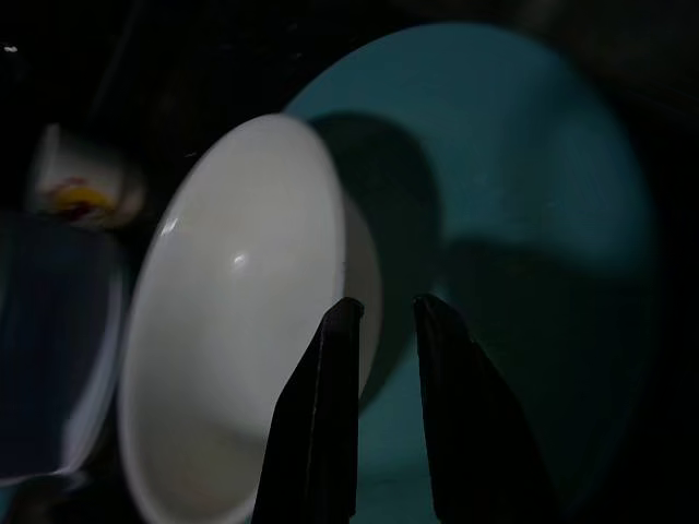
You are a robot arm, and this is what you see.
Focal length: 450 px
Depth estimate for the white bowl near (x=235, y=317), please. Somewhere near 21 cm.
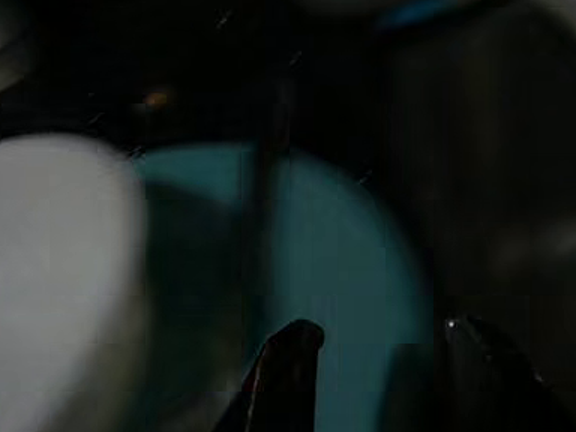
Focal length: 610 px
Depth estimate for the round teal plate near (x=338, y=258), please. Somewhere near 18 cm.
